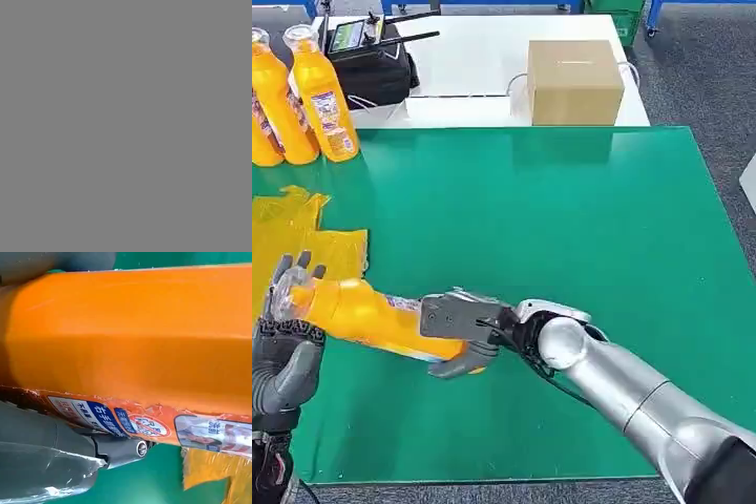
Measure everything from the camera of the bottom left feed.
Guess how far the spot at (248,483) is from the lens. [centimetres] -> About 52.2 centimeters.
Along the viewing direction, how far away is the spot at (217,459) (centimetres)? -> About 45.0 centimeters.
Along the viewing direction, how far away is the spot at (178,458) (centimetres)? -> About 42.6 centimeters.
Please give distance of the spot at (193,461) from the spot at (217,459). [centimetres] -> About 5.8 centimeters.
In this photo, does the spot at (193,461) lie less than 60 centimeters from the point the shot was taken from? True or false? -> True.
